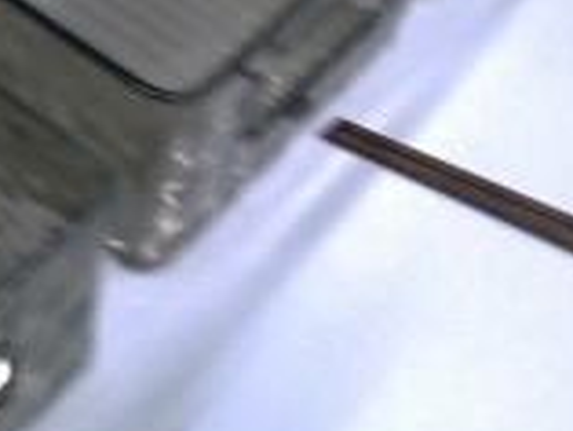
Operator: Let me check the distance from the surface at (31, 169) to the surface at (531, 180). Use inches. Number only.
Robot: 7.0
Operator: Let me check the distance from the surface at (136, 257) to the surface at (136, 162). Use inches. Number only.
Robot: 1.6
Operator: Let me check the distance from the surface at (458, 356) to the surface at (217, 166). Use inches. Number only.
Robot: 3.4
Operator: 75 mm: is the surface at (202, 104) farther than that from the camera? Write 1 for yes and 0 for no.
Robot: 1
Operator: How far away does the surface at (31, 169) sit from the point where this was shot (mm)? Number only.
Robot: 172
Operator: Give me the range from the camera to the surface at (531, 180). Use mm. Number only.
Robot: 284
